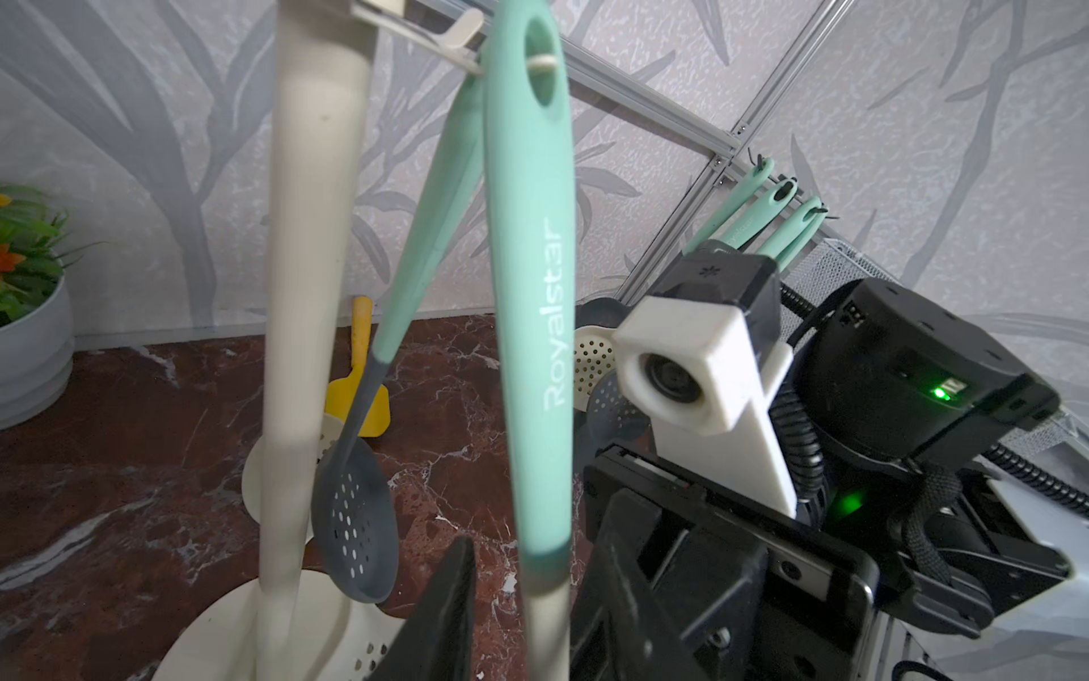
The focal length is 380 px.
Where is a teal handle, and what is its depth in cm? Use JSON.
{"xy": [527, 105], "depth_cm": 5.2}
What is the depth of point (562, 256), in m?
0.060
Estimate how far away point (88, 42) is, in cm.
26.9
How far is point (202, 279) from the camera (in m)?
0.421
